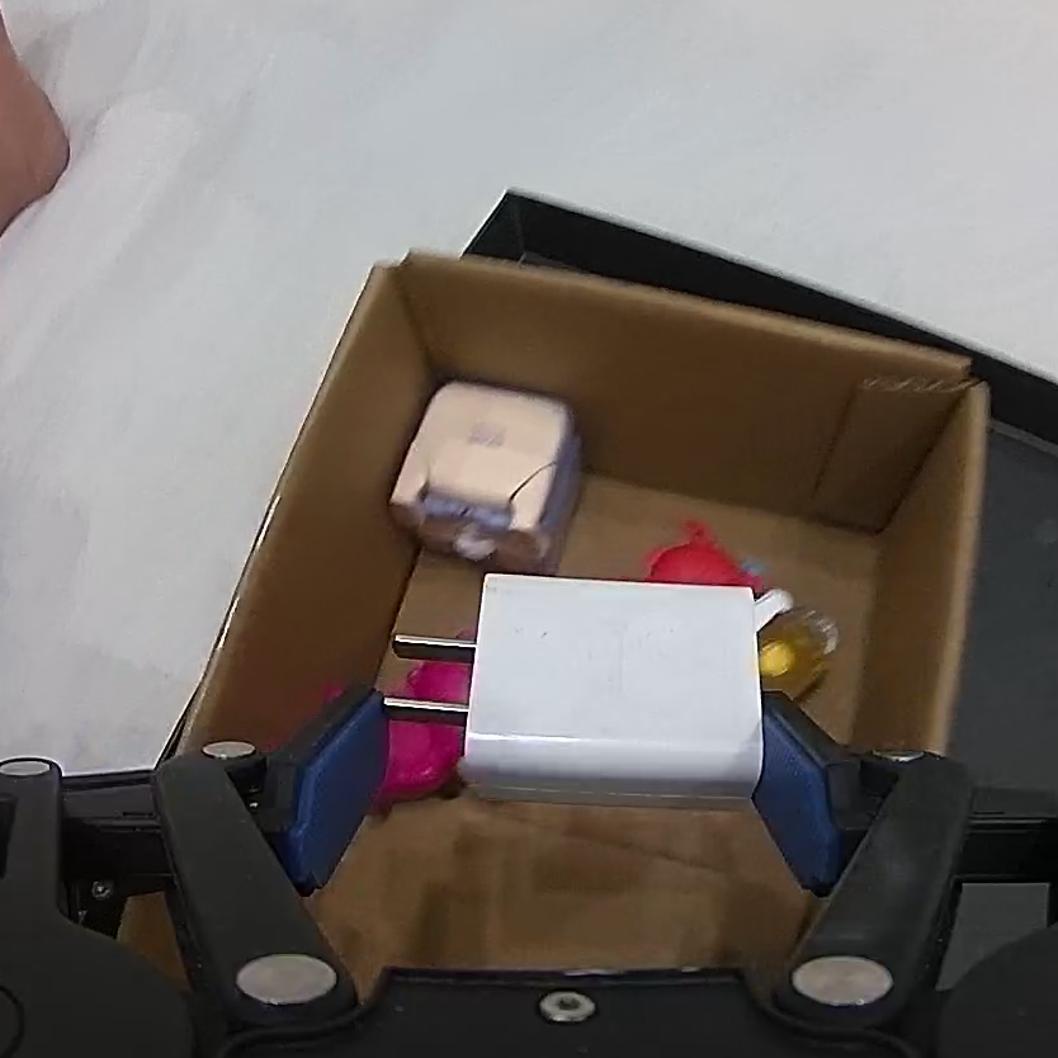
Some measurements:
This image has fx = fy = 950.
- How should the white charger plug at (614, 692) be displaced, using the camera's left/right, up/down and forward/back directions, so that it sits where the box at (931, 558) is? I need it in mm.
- Right by 81mm / up by 12mm / forward by 84mm
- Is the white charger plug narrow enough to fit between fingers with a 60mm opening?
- Yes
